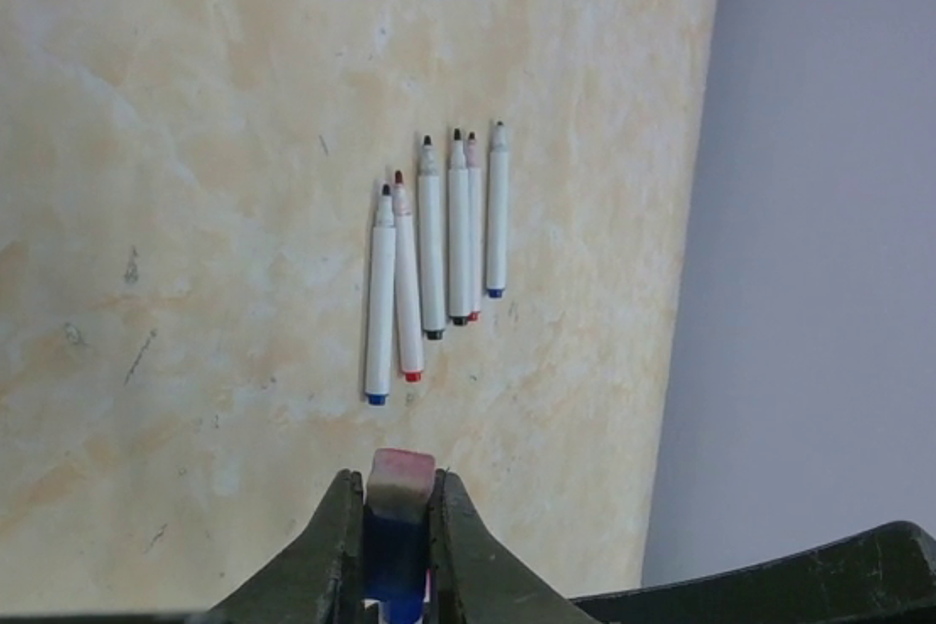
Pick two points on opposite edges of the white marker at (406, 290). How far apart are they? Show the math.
Real size ≈ 8.8 cm
Endpoints: (399, 171), (412, 380)
Size in the image = √((412 − 399)² + (380 − 171)²) = 209 px
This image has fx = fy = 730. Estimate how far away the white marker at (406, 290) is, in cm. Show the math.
Distance = focal length × real size ÷ size in the image = 730 × 8.8 ÷ 209 = 30.7 cm
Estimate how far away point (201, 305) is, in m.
0.224
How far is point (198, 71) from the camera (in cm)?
21.1
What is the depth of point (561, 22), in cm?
40.2
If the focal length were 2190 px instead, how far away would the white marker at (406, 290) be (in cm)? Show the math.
Distance = focal length × real size ÷ size in the image = 2190 × 8.8 ÷ 209 = 92.2 cm
